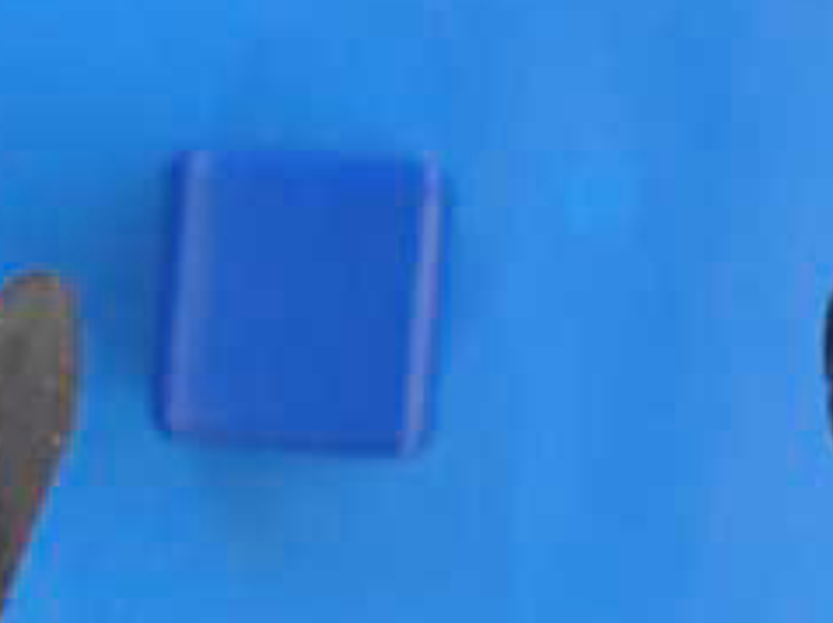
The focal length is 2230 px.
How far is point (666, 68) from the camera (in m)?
0.34
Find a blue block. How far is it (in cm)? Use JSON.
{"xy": [306, 299], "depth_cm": 29.9}
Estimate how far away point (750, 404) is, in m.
0.34
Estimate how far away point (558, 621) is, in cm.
34.4
